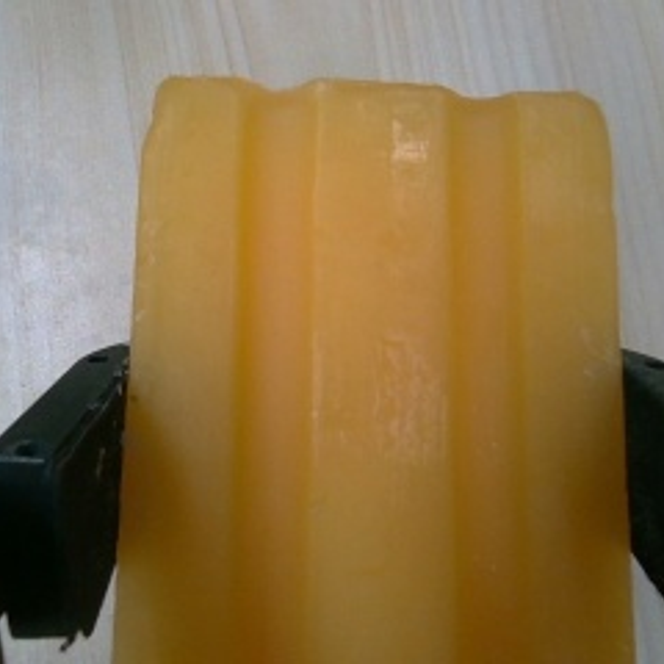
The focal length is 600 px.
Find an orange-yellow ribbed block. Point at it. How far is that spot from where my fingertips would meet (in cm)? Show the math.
Where the fingertips would meet: at (353, 366), depth ~ 11.2 cm
Orange-yellow ribbed block: at (374, 518), depth ~ 7.7 cm
Forward = object depth - fingertip depth = 7.7 - 11.2 = -3.5 cm
Right of the fingertips ~ 0.0 cm
Down from the fingertips ~ 1.7 cm
Straight-line distance = sqrt(forward**2 + right**2 + down**2) = sqrt((-3.5)**2 + 0.0**2 + 1.7**2) = 3.9 cm
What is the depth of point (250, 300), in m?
0.08
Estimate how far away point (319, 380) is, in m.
0.08
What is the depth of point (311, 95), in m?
0.09
